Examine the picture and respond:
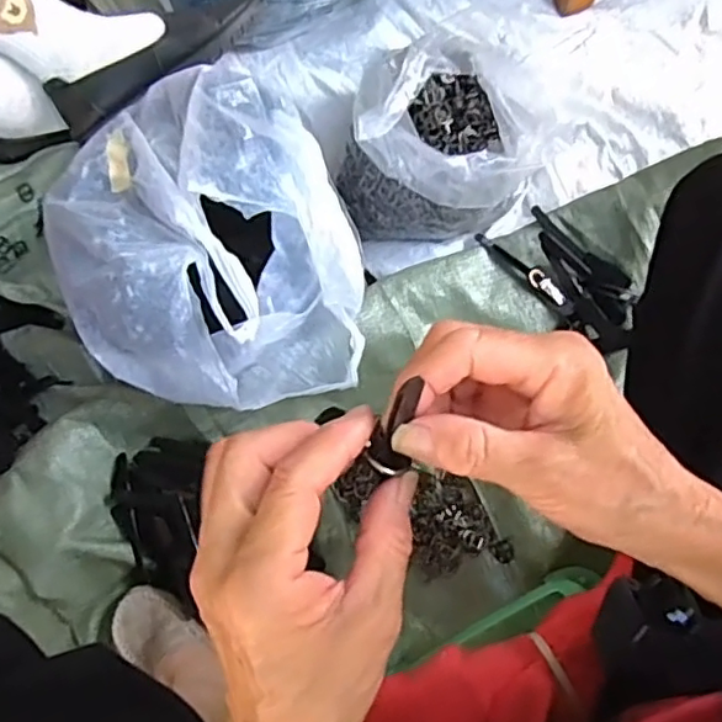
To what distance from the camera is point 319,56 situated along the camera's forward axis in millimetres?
809

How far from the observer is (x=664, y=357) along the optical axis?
41.3cm

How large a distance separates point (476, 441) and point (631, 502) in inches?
2.27

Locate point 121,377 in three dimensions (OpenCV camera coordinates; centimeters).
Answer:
(-21.1, 1.5, 62.0)

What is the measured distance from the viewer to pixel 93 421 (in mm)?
679

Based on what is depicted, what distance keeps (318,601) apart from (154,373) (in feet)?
1.406

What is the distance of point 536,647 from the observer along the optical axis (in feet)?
1.560

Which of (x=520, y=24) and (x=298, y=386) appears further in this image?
(x=520, y=24)

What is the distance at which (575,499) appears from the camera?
241 mm

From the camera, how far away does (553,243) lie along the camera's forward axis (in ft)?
2.361

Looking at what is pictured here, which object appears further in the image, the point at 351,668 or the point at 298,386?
the point at 298,386

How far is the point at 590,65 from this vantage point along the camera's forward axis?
30.83 inches

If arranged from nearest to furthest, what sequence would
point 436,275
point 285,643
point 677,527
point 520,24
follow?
point 285,643 → point 677,527 → point 436,275 → point 520,24

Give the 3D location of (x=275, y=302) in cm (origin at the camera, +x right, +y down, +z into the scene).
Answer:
(-7.5, -5.2, 62.2)

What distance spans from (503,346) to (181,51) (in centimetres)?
61.6

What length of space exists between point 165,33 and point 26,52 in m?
0.134

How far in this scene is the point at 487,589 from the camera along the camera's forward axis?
0.698 m

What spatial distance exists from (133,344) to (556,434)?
451 mm

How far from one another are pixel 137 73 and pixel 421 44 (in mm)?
290

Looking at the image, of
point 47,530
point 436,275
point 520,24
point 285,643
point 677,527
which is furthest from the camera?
point 520,24

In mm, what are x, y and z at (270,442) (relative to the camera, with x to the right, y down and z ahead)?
(-31, 28, 245)

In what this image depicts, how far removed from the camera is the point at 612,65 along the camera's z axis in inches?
30.88
